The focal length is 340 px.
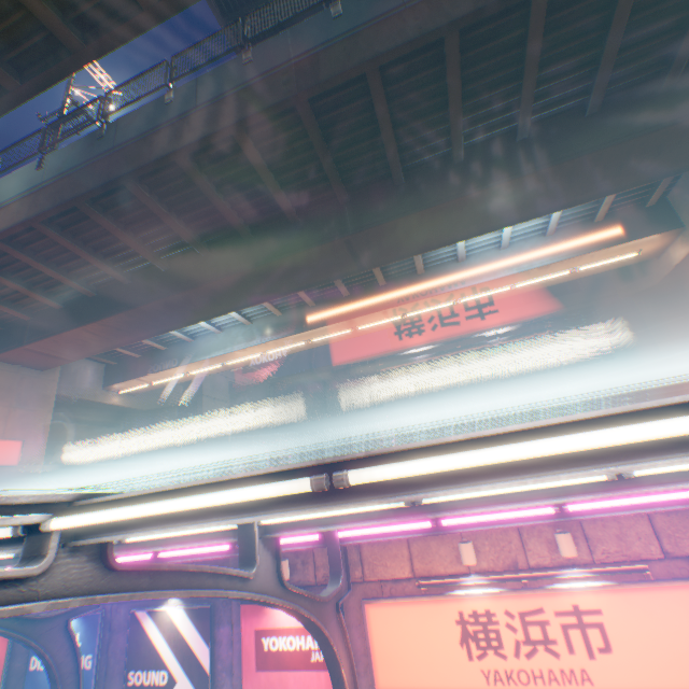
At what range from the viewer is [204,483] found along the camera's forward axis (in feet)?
8.30

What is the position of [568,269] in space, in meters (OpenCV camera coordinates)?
(9.31, -3.10, 14.29)

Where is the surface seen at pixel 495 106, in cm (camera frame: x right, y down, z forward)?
(395, -622, 899)

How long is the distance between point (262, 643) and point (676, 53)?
672 inches

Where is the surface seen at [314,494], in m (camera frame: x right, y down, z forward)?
(-0.19, 0.98, 2.25)

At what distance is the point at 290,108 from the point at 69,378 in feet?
57.9

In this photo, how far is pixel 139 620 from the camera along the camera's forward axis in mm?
9352

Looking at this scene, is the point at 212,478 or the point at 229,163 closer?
the point at 212,478

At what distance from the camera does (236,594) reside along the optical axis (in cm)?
418

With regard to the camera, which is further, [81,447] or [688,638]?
[81,447]

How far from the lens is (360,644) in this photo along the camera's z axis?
25.3 ft

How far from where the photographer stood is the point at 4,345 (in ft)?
47.4

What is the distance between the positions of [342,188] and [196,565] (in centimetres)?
988

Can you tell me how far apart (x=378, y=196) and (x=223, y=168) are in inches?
181

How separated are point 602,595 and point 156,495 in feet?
26.9

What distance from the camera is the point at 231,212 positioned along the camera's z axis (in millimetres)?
10742

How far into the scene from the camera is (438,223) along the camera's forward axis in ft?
34.6

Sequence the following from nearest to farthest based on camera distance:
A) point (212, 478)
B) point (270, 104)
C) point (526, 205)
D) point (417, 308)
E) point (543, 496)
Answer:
point (212, 478)
point (543, 496)
point (270, 104)
point (526, 205)
point (417, 308)

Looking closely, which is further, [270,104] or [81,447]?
[81,447]

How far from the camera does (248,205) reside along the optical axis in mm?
10867

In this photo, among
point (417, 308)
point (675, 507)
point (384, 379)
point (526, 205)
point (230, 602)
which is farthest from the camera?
point (384, 379)

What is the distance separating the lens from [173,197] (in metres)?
10.3

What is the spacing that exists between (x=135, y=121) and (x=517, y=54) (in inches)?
404
